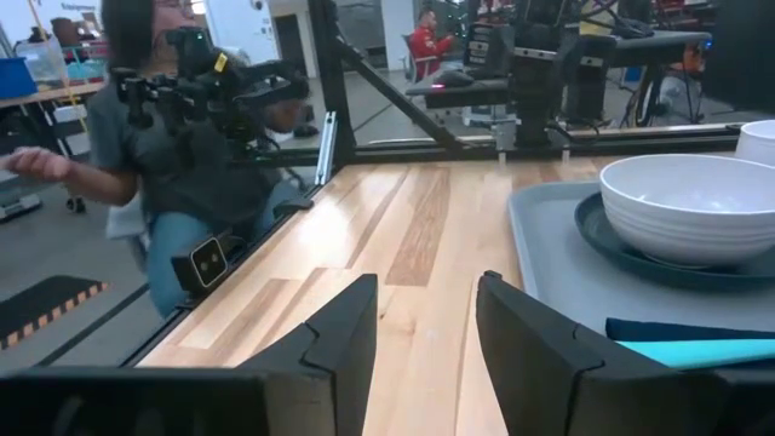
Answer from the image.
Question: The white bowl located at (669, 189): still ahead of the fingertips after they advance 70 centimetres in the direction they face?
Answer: No.

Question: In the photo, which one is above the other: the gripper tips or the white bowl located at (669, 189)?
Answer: The white bowl located at (669, 189).

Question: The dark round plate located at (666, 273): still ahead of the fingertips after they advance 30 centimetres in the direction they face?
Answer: No.

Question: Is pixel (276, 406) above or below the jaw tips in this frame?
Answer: Below.

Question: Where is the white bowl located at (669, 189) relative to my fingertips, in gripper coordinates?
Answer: 28.6 centimetres to the right, 6.0 centimetres down, 30.4 centimetres forward.

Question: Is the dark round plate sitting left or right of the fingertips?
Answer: Right.

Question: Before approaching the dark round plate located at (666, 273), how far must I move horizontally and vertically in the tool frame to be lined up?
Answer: 22.3 centimetres to the right, 10.2 centimetres down.

